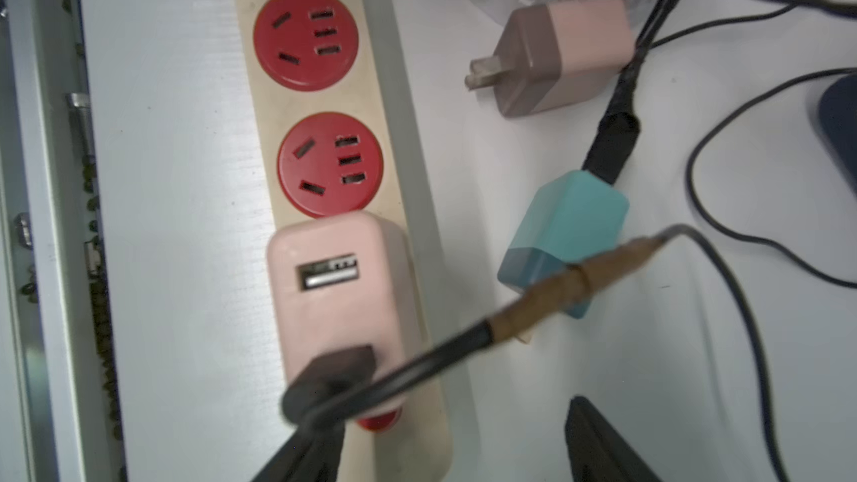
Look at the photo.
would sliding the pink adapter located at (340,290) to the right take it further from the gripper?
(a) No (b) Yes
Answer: (a) No
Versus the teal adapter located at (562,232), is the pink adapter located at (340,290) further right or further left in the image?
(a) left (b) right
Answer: (a) left
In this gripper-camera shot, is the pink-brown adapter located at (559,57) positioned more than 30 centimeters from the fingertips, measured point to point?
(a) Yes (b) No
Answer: (b) No
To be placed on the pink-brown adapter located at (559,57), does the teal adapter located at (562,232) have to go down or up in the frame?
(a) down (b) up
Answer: (b) up
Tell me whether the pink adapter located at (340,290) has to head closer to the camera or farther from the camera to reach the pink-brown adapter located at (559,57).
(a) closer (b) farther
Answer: (b) farther
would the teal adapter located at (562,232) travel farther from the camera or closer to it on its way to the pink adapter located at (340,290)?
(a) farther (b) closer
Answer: (b) closer
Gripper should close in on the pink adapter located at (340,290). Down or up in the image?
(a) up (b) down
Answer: (a) up
